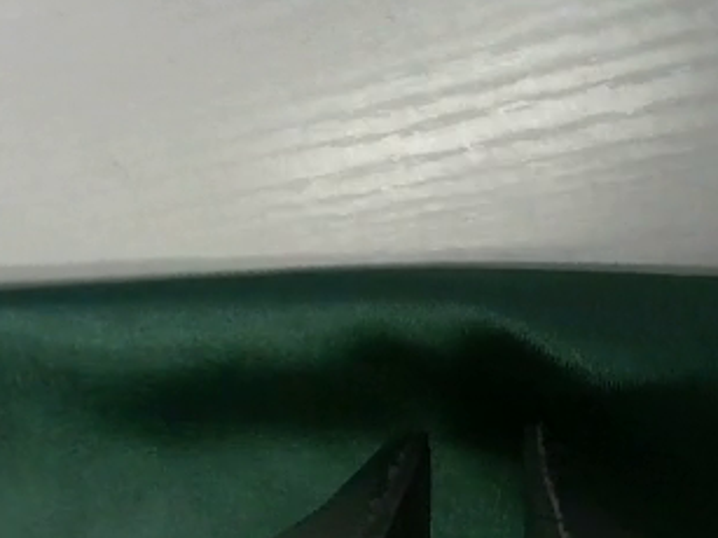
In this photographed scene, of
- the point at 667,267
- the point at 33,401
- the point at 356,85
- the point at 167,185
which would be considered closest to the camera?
the point at 667,267

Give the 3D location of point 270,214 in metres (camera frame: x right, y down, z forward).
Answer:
(-0.015, -0.009, 0.168)

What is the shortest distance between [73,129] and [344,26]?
0.208 ft

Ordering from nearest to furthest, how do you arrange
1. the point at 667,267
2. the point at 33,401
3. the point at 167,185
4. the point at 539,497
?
the point at 539,497 < the point at 667,267 < the point at 167,185 < the point at 33,401

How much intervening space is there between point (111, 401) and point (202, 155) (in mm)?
52

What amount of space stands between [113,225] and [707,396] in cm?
11.7

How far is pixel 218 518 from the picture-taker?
183mm

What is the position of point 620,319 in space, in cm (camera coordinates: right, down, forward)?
(3.8, 0.7, 13.2)

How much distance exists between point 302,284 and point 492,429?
0.136ft

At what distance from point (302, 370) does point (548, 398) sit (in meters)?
0.045

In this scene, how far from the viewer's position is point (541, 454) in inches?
4.86

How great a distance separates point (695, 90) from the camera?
0.412ft

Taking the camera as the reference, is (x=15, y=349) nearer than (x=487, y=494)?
No

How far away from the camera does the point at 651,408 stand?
5.19 inches

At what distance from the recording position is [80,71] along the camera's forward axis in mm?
183

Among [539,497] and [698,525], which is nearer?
[539,497]

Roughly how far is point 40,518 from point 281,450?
6.9 cm

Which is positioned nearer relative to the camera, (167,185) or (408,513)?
(408,513)

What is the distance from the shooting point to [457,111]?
14.5 centimetres

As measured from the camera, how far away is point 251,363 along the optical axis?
16.7 cm

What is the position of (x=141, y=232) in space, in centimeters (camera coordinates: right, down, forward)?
(-4.0, -0.7, 18.4)

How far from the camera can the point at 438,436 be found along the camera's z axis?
0.503ft

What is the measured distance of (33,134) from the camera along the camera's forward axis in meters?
0.193
